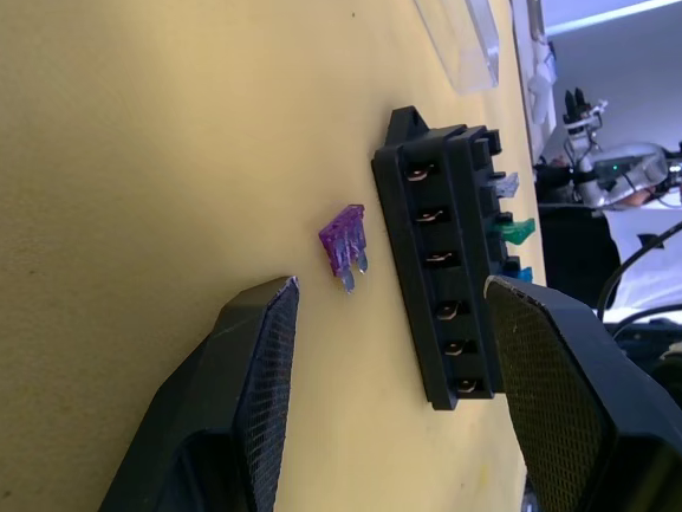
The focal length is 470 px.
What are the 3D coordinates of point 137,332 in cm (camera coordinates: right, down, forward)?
(-3.1, 1.2, 7.2)

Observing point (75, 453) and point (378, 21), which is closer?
point (75, 453)

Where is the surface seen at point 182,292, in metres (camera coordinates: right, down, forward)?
(-0.027, 0.006, 0.080)

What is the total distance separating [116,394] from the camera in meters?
0.069

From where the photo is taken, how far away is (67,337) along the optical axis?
64mm

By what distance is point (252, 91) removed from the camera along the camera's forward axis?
9.9cm

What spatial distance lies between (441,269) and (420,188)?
0.028 m

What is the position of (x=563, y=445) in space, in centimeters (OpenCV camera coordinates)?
(3.2, 2.7, 6.5)

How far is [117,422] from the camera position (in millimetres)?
68

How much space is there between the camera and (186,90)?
8.4 cm

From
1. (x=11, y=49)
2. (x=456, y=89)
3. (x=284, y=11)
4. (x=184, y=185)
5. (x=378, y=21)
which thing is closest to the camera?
(x=11, y=49)

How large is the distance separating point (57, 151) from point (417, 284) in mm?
116

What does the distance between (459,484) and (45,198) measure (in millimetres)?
196

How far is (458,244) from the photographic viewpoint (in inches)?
5.89

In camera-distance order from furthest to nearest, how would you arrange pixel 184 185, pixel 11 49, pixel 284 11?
pixel 284 11 > pixel 184 185 > pixel 11 49

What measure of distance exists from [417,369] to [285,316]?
0.103 m

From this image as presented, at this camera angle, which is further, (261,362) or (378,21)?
(378,21)

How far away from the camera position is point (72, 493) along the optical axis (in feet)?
0.204

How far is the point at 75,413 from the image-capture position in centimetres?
6.4

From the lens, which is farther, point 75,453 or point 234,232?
point 234,232

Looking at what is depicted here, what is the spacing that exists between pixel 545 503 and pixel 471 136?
101mm

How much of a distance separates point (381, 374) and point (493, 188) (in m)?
0.067

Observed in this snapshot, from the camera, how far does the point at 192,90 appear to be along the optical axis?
85 millimetres
